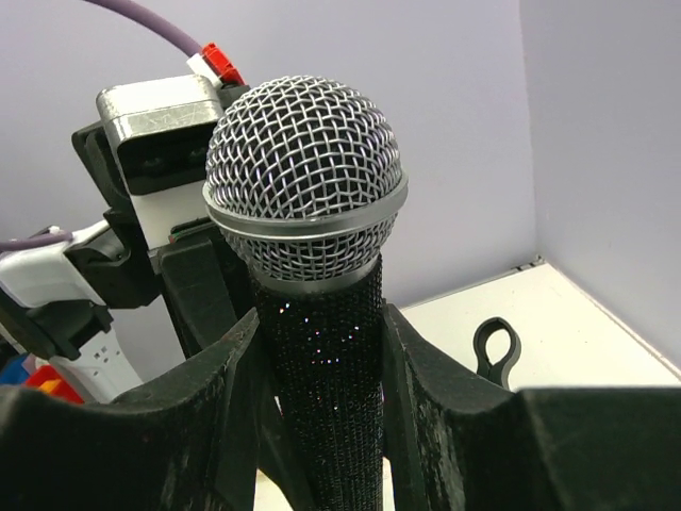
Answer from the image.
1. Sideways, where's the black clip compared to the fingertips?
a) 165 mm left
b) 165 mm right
b)
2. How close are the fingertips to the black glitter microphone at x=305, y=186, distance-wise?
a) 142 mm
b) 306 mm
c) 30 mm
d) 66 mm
d)
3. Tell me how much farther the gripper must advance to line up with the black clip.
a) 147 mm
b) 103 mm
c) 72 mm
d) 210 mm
b)
